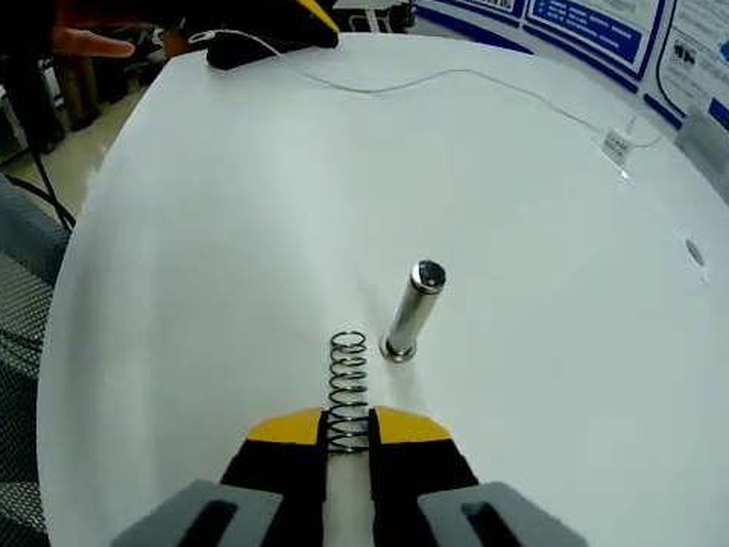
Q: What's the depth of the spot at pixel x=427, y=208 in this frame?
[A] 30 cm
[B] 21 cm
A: B
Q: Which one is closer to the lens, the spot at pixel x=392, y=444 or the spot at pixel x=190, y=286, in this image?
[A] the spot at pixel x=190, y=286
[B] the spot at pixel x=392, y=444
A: B
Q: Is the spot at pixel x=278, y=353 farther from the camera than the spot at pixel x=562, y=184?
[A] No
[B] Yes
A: A
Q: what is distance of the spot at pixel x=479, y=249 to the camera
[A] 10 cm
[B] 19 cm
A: B
